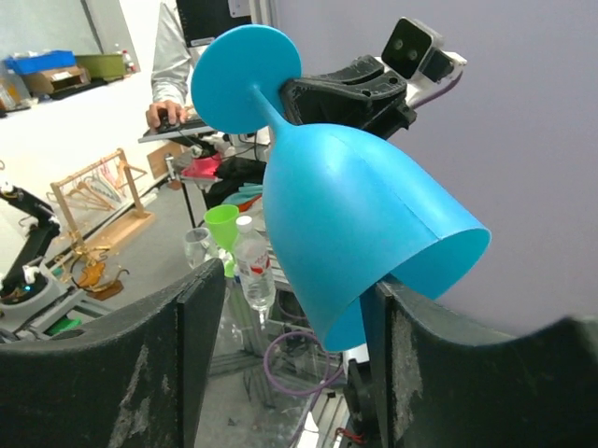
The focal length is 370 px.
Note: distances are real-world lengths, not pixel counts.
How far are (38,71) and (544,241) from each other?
2.941 metres

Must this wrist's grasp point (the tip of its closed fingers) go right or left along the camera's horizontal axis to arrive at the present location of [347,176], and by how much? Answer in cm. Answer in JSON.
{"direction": "right", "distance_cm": 1.9}

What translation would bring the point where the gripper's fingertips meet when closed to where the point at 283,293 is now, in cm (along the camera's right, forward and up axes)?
(-5.2, 74.5, -15.9)

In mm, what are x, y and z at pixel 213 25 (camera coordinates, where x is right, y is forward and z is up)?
(-205, 809, 435)

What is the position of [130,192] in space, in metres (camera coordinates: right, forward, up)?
(-1.300, 2.705, 0.212)

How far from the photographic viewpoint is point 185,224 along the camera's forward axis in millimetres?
2671

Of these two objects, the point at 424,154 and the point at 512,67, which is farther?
the point at 424,154

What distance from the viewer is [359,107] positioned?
0.299m

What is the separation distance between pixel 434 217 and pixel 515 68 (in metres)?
0.500

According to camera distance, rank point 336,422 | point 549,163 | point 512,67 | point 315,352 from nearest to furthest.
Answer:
point 512,67 < point 549,163 < point 336,422 < point 315,352

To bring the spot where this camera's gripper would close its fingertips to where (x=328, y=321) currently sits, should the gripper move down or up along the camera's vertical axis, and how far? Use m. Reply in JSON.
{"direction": "down", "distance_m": 0.019}

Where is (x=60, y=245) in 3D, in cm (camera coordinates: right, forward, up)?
(-154.6, 228.7, -14.9)

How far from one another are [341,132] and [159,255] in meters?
2.439

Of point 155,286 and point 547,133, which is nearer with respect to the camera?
point 547,133

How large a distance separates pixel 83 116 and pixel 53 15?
2.514 ft

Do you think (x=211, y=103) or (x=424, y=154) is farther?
(x=424, y=154)

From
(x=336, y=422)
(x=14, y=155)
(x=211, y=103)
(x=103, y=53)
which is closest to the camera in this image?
(x=211, y=103)

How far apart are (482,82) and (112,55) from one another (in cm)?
287.1

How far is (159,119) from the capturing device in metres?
0.902

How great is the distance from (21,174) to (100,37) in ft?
4.536

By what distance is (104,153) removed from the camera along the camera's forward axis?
2.559 m

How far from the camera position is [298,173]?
0.158m

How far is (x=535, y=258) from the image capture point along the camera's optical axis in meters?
0.640

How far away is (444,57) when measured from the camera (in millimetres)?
318

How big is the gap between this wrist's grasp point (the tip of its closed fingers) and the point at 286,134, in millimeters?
69

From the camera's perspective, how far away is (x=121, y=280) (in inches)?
86.89

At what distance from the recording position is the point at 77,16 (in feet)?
8.738
